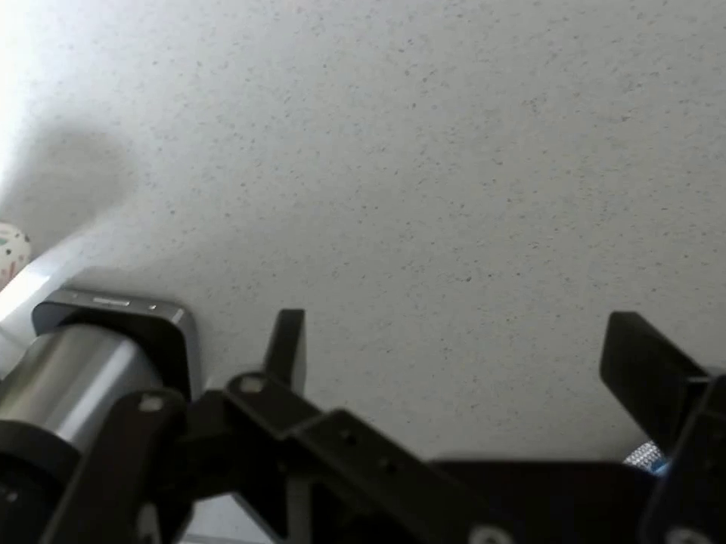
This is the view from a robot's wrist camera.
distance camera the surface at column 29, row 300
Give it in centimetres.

Looks like 62.3 cm.

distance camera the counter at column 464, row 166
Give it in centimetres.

Looks like 49.4 cm.

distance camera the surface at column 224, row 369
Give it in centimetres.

Looks like 64.6 cm.

